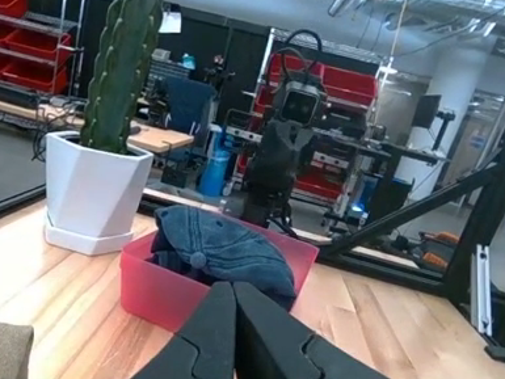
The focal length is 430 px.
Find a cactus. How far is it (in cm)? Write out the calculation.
Position in the image: (134, 12)
Edge pixels: (96, 62), (147, 74)
Size in pixels = √((147 - 96)² + (74 - 62)²) = 52 px
Physical size ≈ 6.4 cm
Distance = focal length · physical size / size in pixels = 430 · 6.4 / 52 = 52.9 cm
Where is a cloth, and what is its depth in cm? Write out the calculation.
Position in the image: (207, 247)
Edge pixels: (158, 232), (292, 274)
Size in pixels = √((292 - 158)² + (274 - 232)²) = 140 px
Physical size ≈ 15.1 cm
Distance = focal length · physical size / size in pixels = 430 · 15.1 / 140 = 46.4 cm
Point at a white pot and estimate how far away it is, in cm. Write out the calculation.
Position in the image: (96, 180)
Edge pixels: (46, 183), (137, 207)
Size in pixels = √((137 - 46)² + (207 - 183)²) = 94 px
Physical size ≈ 12.7 cm
Distance = focal length · physical size / size in pixels = 430 · 12.7 / 94 = 58.1 cm
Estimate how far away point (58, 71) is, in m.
4.810
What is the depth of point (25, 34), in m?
4.794
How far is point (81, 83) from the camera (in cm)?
496.6
